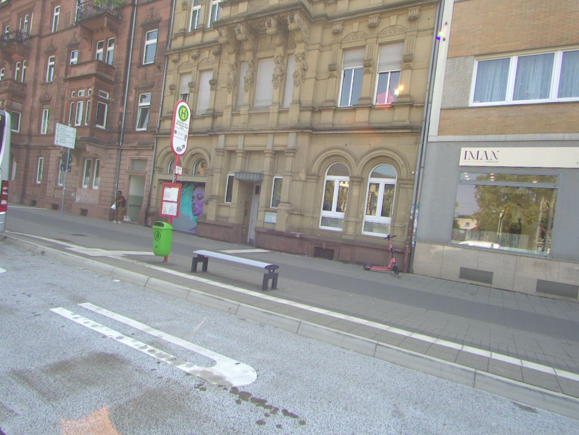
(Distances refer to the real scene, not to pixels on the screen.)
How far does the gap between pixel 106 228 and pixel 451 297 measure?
13845 mm

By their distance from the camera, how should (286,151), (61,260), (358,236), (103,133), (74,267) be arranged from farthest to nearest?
(103,133), (286,151), (358,236), (61,260), (74,267)

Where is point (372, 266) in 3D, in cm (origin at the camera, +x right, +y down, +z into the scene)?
(270, 153, 1164)

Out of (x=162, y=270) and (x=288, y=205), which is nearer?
(x=162, y=270)

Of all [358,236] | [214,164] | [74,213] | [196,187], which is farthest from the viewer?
[74,213]

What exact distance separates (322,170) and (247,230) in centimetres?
458

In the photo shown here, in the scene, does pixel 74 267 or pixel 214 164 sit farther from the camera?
pixel 214 164

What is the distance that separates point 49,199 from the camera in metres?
24.1

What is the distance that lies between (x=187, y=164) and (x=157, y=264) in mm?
10970

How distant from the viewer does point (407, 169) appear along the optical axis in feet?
41.0

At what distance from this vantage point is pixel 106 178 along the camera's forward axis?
20685 millimetres

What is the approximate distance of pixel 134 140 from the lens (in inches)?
787

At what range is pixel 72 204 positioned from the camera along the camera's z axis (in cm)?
2214

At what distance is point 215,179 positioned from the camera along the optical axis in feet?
53.3

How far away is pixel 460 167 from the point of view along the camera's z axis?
463 inches

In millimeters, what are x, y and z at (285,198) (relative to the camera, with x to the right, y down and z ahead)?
(-171, -728, 14323)

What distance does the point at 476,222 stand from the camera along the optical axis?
54.2ft

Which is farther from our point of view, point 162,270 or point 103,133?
point 103,133

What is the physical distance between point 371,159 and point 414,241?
3.29m

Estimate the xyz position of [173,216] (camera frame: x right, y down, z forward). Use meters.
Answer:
(-2.61, -0.03, 7.93)

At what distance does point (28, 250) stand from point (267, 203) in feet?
28.7

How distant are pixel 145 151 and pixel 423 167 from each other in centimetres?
1443

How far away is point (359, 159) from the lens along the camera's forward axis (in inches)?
525
